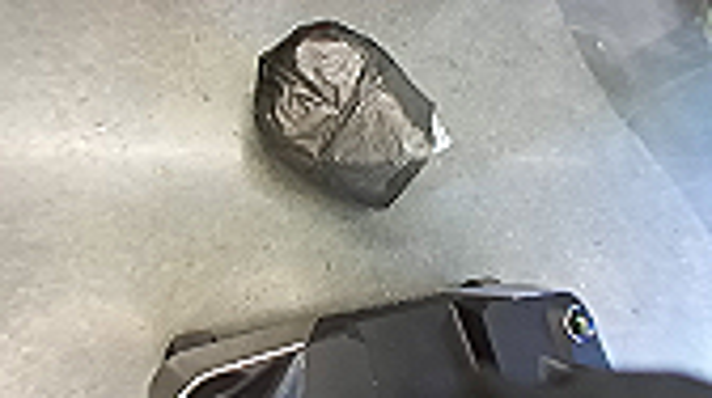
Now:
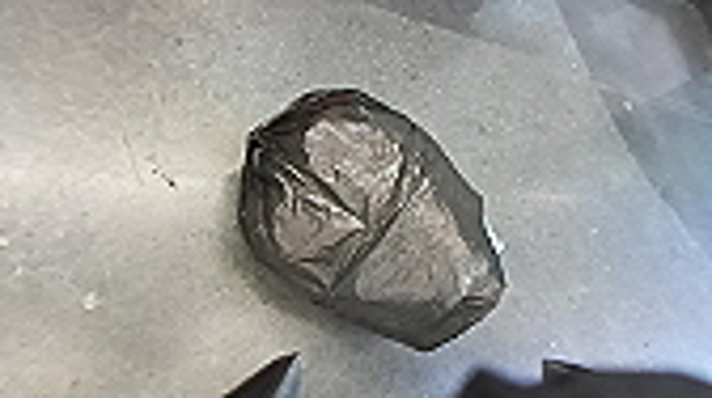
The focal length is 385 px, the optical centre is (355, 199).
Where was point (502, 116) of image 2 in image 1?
[472, 53]
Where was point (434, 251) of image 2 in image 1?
[385, 127]
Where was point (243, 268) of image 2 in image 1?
[260, 157]
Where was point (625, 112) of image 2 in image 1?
[598, 51]
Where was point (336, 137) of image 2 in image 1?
[317, 50]
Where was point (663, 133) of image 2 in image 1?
[636, 70]
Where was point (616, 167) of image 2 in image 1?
[582, 98]
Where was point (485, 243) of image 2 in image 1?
[424, 125]
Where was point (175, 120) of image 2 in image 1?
[207, 54]
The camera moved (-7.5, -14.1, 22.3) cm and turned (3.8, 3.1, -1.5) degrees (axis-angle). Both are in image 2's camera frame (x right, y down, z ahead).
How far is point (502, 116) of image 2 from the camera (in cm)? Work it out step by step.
In image 1: (472, 53)
Lens distortion: small
Corrected for the turn = (472, 53) rotated by (-3.8, -3.1, 1.5) degrees = (451, 86)
Parallax in x = 451 - 502 = -51 px
Pixels from centre = 451 - 355 = 96 px
Depth = (focal length * move right - pixels from centre * move ahead) / parallax = (385 * (-7.5) - 96 * 22.3) / (-51) = (-2887.5 - 2140.8) / (-51) = -5028.3 / (-51) = 98.6 cm
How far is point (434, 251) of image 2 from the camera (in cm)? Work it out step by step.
In image 1: (385, 127)
Lens distortion: small
Corrected for the turn = (385, 127) rotated by (-3.8, -3.1, 1.5) degrees = (365, 154)
Parallax in y = 154 - 251 = -97 px
Pixels from centre = 154 - 199 = -45 px
Depth = (focal length * move down - pixels from centre * move ahead) / parallax = (385 * (-14.1) - (-45) * 22.3) / (-97) = (-5428.5 - (-1003.5)) / (-97) = -4425 / (-97) = 45.6 cm
